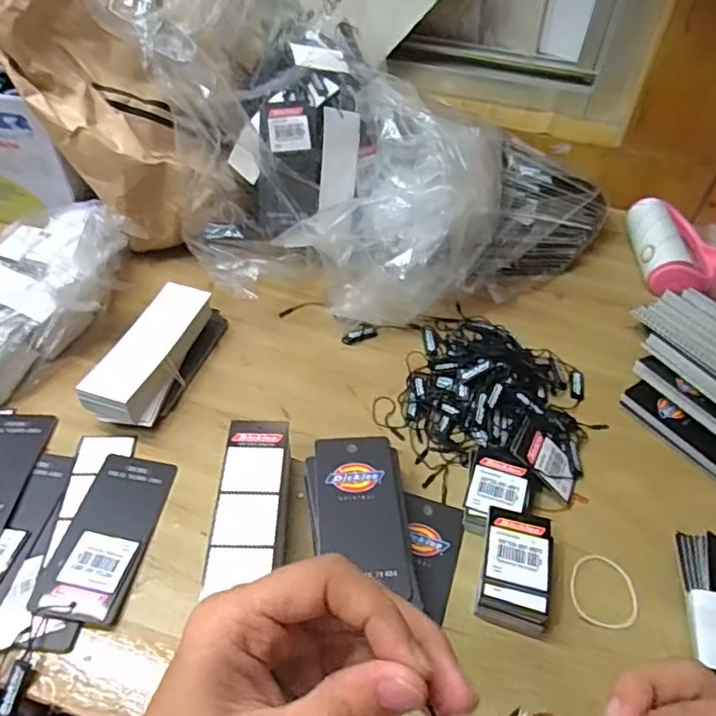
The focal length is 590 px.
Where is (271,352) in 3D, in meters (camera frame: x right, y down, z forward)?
(-0.071, -0.005, 0.486)

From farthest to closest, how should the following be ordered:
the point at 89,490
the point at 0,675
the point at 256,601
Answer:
the point at 89,490 > the point at 0,675 > the point at 256,601

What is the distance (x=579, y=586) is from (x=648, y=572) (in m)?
0.048

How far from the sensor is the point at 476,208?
485 mm

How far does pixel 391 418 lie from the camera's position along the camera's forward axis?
443 millimetres

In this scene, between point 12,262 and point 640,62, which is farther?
point 640,62

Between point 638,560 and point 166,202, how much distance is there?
1.500 ft

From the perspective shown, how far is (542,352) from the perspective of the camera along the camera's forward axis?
1.593 feet

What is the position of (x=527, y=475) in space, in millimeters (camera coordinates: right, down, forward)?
(113, 78, 392)

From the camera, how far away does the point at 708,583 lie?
342mm

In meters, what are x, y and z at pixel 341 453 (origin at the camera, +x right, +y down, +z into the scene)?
(-0.011, 0.063, 0.385)

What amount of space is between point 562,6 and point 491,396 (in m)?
0.441

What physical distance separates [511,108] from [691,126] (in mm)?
184

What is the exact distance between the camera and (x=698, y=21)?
515mm

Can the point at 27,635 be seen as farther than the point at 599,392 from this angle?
No

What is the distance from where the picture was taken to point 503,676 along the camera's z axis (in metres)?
0.328

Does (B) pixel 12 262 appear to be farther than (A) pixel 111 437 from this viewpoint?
Yes

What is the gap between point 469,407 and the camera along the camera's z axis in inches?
17.16

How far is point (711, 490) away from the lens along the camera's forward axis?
0.415 meters

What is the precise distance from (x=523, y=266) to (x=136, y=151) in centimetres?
35.1

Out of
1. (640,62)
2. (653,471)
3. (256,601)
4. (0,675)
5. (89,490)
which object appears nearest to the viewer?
(256,601)

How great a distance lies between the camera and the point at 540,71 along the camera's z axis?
654mm

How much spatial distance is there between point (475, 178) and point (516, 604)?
0.323 metres
